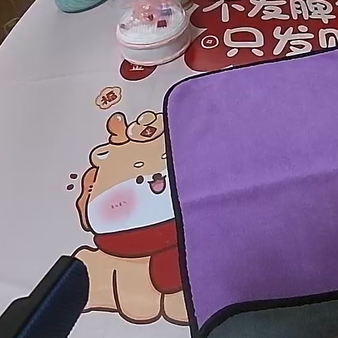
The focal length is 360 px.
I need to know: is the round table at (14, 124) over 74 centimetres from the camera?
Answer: no
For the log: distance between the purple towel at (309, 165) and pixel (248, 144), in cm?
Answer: 7.1
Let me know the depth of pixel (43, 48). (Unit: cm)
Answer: 58.0
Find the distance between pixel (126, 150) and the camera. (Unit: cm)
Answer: 42.3
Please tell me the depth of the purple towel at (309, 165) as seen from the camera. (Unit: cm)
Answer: 36.1
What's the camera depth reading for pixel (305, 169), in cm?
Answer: 35.9
